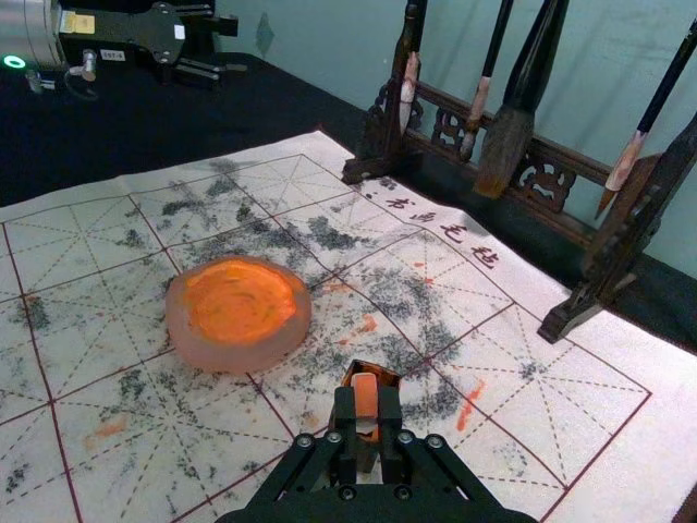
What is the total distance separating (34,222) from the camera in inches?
14.13

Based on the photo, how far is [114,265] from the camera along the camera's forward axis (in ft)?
1.08

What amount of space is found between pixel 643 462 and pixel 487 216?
24.0 cm

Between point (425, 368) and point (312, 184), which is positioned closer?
point (425, 368)

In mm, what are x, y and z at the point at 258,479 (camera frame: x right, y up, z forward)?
(-43, -108, 210)

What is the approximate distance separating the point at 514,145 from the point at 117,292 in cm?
30.3

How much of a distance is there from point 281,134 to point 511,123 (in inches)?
12.63

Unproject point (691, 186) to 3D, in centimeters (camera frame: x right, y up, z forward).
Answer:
(28.4, 6.2, 35.0)

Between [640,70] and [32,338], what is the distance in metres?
0.50

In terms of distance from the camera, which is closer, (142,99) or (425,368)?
(425,368)

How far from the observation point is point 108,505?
0.20 m

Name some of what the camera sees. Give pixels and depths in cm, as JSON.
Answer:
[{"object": "orange-ended block", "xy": [364, 397], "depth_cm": 15.4}]

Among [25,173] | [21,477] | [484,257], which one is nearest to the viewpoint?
[21,477]

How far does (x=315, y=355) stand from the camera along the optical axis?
0.891 ft

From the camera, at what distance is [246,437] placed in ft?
0.75

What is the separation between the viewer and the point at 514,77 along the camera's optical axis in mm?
285

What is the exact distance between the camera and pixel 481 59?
46.8 centimetres

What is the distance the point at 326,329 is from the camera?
29.0cm
